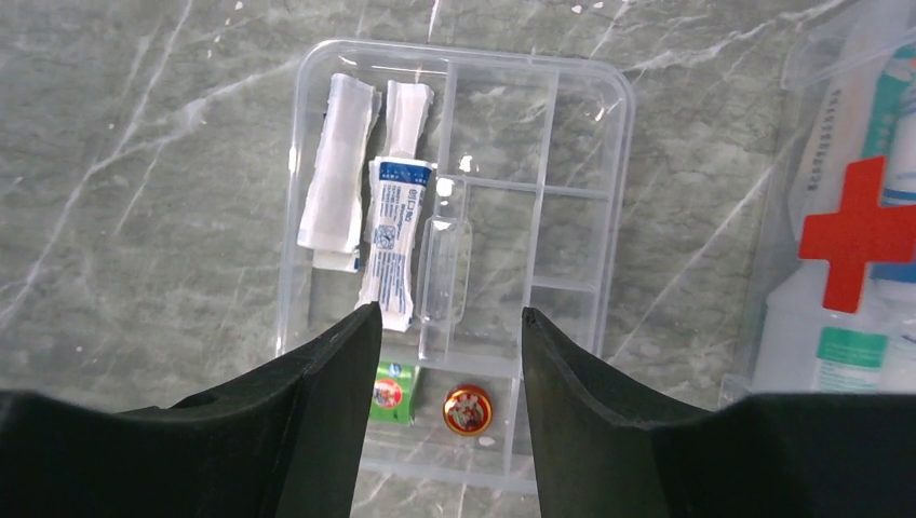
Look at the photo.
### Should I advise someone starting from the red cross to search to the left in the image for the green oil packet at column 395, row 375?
yes

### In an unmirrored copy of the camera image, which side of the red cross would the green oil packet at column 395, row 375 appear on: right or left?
left

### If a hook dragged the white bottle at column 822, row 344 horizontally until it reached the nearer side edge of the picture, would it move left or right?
right

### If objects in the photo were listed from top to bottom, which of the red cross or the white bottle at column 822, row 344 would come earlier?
the red cross

